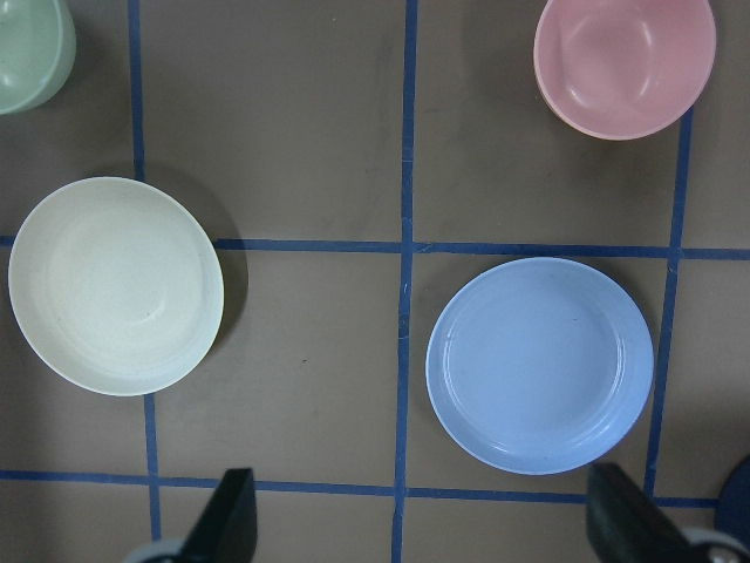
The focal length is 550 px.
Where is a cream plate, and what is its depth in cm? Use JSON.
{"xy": [115, 284], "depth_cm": 50.8}
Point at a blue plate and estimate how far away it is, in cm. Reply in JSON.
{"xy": [539, 365], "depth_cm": 50.5}
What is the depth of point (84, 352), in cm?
51.4
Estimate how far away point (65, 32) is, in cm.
43.3
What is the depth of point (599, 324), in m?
0.496
